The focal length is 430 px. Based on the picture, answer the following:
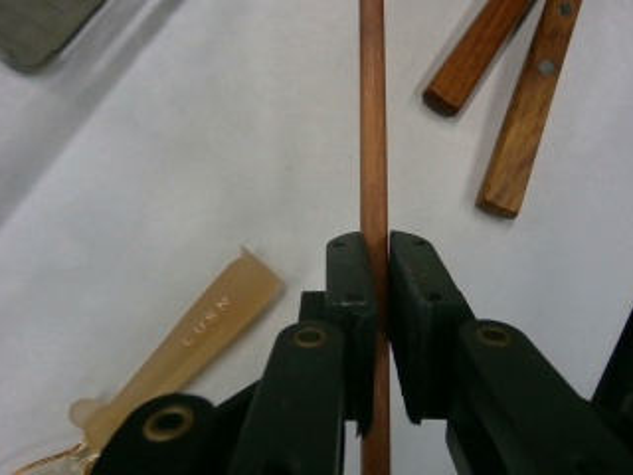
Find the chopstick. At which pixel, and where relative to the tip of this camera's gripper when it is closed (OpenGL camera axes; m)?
(374, 119), offset (-0.004, 0.031, 0.024)

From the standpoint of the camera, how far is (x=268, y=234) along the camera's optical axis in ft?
0.531

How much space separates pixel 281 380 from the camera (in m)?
0.060

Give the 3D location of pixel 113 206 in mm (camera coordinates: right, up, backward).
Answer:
(-75, 11, -161)

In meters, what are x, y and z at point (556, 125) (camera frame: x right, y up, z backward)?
(0.102, 0.047, -0.175)

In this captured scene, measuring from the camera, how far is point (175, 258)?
0.159 m

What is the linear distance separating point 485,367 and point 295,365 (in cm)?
2.8

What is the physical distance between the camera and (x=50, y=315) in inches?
6.04

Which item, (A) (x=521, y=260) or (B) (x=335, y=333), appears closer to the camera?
(B) (x=335, y=333)

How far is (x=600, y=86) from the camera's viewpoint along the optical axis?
179 millimetres

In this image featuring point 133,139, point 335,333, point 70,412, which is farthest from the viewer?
point 133,139

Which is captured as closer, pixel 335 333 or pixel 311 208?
pixel 335 333

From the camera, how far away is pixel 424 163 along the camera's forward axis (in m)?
0.170

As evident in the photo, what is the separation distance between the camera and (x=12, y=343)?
151mm

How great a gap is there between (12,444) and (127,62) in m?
0.142

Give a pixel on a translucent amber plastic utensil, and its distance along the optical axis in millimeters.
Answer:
[206,335], 140 millimeters

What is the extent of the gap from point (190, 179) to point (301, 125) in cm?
4.8

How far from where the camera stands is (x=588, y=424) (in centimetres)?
4.9
